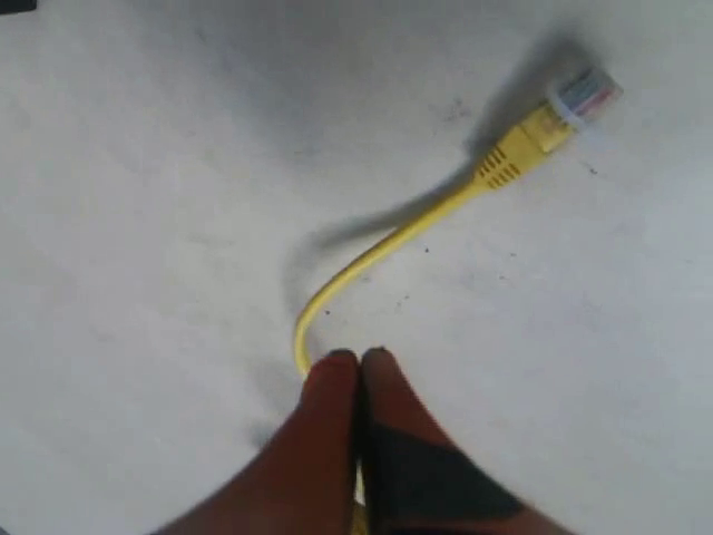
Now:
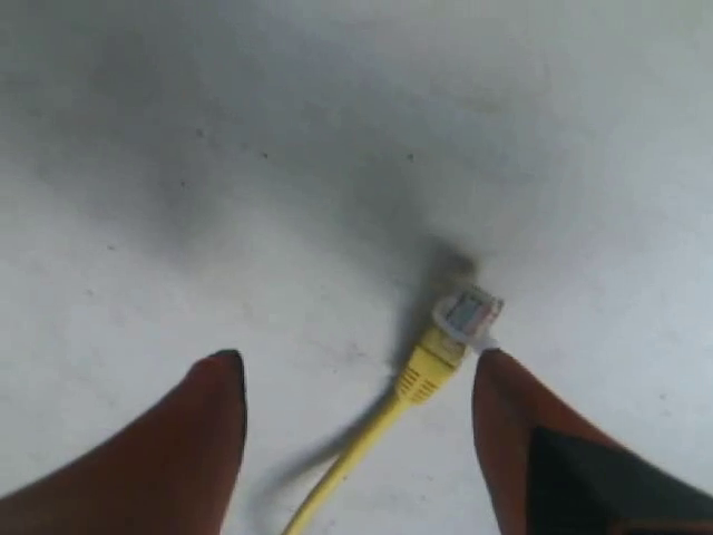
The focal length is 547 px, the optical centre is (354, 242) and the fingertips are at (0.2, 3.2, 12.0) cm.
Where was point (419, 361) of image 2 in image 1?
[510, 142]
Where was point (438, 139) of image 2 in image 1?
out of view
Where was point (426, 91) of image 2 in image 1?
out of view
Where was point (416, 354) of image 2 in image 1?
[510, 133]
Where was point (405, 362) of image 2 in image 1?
[497, 140]
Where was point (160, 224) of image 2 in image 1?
out of view
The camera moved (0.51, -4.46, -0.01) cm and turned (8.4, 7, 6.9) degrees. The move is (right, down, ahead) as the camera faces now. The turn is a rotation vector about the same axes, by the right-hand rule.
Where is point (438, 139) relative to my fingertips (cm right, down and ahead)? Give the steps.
Match in image 1: out of view, so can't triangulate
Depth ≈ 12.9 cm
Right of the camera = (x - centre x) × depth / focal length = (438 - 354) × 12.9 / 547 = 2.0 cm
Down from the camera = (y - centre y) × depth / focal length = (139 - 242) × 12.9 / 547 = -2.4 cm
Offset = (right, down, depth) - fingertips = (2.0, -2.4, 12.9) - (0.2, 3.2, 12.0) = (1.8, -5.6, 0.9) cm
Between the fingers? no
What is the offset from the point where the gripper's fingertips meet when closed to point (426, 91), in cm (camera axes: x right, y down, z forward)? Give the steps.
Match in image 1: out of view, so can't triangulate
Depth ≈ 12.6 cm
Right of the camera = (x - centre x) × depth / focal length = (426 - 354) × 12.6 / 547 = 1.7 cm
Down from the camera = (y - centre y) × depth / focal length = (91 - 242) × 12.6 / 547 = -3.5 cm
Offset = (right, down, depth) - fingertips = (1.7, -3.5, 12.6) - (0.2, 3.2, 12.0) = (1.5, -6.7, 0.6) cm
Between the fingers? no
